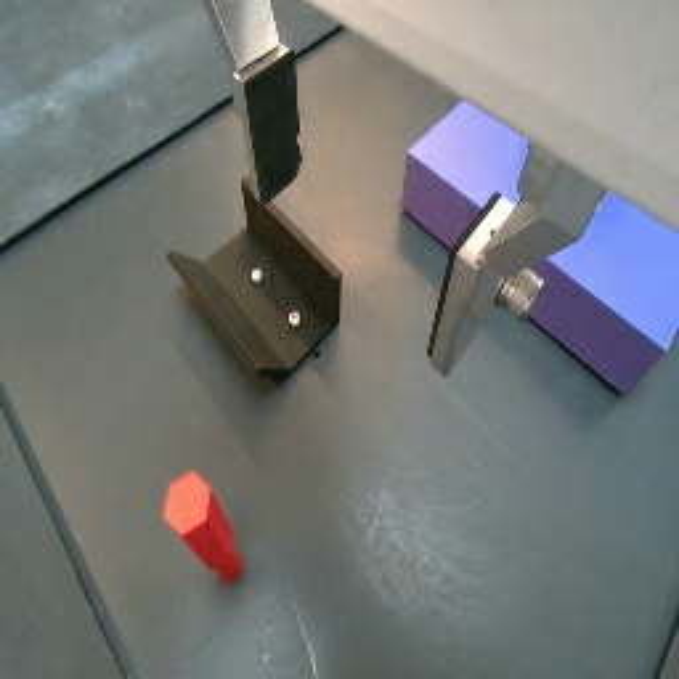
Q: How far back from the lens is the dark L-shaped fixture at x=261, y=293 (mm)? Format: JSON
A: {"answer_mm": 361}
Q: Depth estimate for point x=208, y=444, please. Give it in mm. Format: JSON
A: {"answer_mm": 308}
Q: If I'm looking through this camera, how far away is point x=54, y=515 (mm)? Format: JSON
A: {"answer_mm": 285}
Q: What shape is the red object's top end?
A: A hexagon
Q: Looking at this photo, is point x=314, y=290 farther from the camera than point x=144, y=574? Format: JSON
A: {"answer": true}
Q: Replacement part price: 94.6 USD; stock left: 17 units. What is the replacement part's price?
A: 94.6 USD
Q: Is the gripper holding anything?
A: No, it's empty.
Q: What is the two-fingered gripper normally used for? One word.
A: Grasping
